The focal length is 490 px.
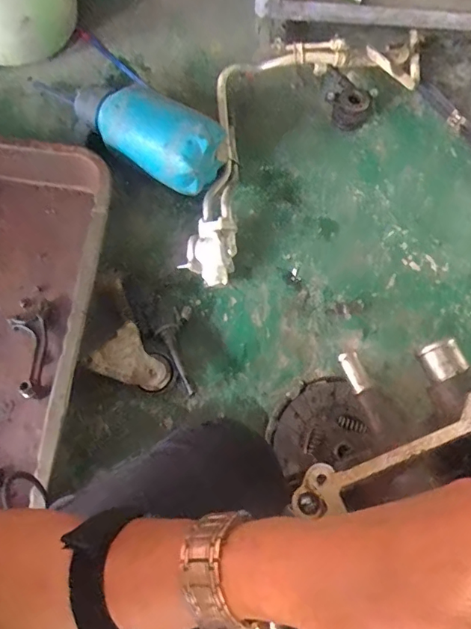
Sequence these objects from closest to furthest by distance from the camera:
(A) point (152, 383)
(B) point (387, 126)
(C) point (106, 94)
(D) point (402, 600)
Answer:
1. (D) point (402, 600)
2. (A) point (152, 383)
3. (C) point (106, 94)
4. (B) point (387, 126)

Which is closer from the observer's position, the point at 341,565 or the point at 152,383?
the point at 341,565

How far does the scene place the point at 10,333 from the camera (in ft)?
2.597

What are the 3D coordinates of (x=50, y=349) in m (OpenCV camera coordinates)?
(-0.295, 0.056, 0.777)

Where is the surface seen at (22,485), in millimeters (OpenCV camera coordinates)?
(-329, 264, 756)

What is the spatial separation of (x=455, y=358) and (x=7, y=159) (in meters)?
0.765

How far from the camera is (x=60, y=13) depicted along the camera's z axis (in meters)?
0.928

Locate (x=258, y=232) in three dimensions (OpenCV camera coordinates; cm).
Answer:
(4.2, -15.0, 89.9)

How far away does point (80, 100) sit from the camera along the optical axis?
0.857 m

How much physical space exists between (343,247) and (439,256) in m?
0.181

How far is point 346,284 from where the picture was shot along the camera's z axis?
0.877 meters

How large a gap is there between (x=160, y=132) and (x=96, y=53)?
0.317 metres

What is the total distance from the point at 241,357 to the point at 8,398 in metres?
0.384

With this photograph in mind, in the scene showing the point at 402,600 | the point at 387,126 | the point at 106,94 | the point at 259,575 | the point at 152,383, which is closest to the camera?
the point at 402,600

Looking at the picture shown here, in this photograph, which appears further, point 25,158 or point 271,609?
point 25,158

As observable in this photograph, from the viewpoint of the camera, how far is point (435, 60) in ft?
3.298

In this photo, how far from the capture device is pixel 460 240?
0.918m

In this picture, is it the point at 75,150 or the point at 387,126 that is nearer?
the point at 75,150

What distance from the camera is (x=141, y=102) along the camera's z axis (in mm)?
788

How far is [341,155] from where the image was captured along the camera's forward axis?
3.115ft

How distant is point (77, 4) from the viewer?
970 mm

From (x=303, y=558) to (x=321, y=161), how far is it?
2.837 feet

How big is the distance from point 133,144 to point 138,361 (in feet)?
1.181
